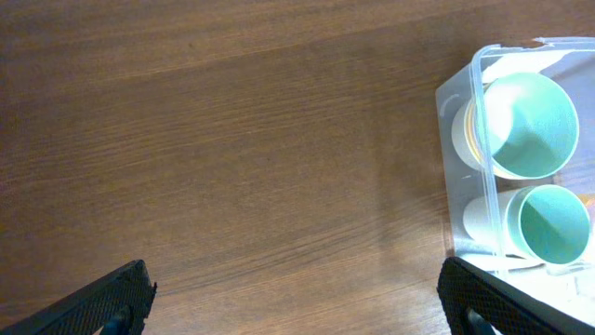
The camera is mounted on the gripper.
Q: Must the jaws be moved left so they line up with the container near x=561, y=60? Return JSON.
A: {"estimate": false}
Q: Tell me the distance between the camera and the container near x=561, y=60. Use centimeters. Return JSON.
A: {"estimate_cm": 33.7}
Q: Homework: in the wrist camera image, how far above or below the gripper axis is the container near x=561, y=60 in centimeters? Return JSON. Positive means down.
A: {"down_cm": -3.4}
